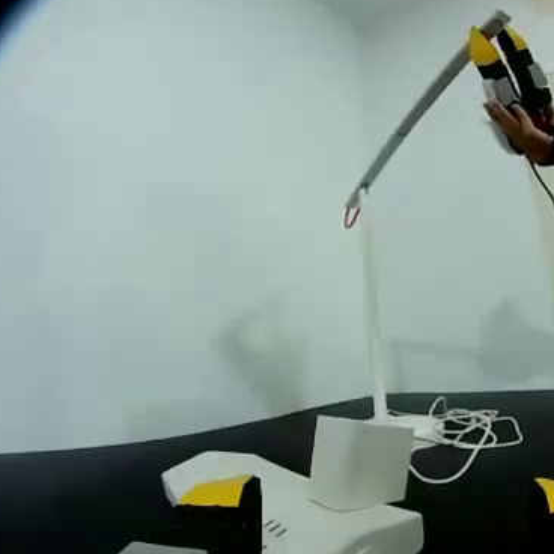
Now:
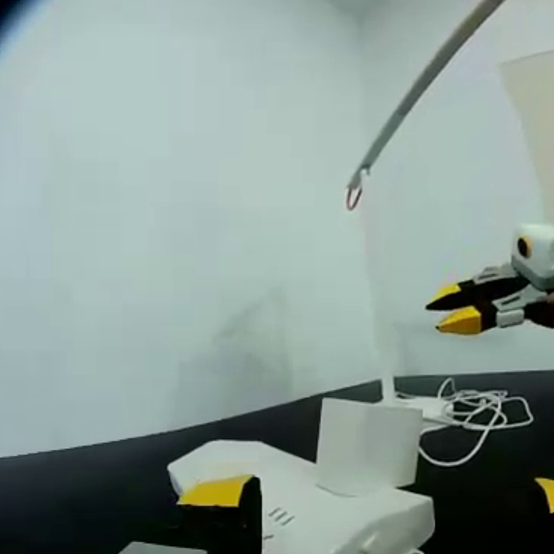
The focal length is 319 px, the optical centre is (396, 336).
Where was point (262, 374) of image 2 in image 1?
[256, 386]
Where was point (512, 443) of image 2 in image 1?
[502, 461]
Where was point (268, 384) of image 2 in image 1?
[262, 397]
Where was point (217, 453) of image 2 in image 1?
[211, 464]
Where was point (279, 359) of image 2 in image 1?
[273, 371]
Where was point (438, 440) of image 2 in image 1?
[429, 458]
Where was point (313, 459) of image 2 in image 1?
[307, 474]
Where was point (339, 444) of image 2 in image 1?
[332, 459]
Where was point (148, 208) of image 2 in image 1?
[149, 215]
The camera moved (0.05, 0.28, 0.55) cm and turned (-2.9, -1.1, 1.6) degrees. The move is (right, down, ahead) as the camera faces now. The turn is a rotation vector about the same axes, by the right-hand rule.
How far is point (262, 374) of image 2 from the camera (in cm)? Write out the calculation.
Same point in image 1: (256, 386)
Lens distortion: too large to triangulate
Depth ≈ 60.3 cm
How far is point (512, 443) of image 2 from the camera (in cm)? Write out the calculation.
Same point in image 1: (502, 461)
Lens distortion: too large to triangulate
Depth ≈ 28.4 cm
